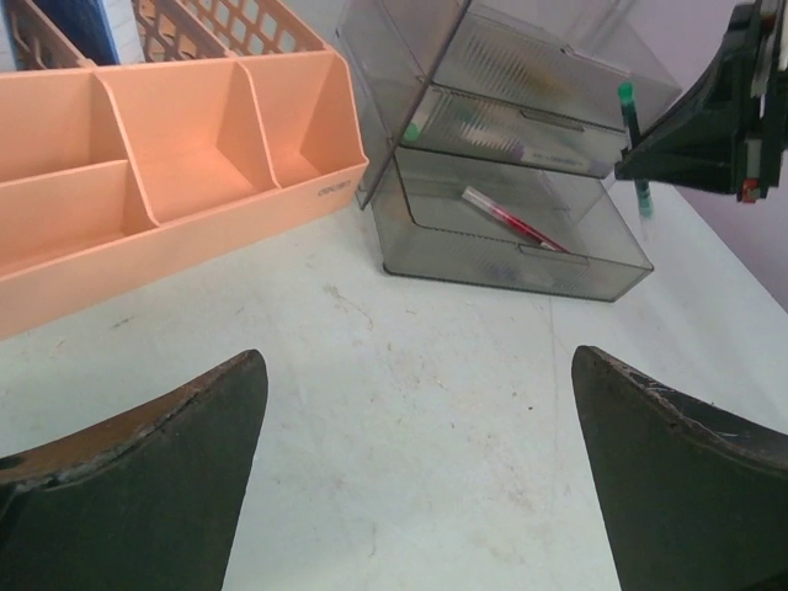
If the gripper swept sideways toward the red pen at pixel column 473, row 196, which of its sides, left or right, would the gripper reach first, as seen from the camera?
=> left
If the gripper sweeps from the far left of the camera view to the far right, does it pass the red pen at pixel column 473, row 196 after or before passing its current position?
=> after
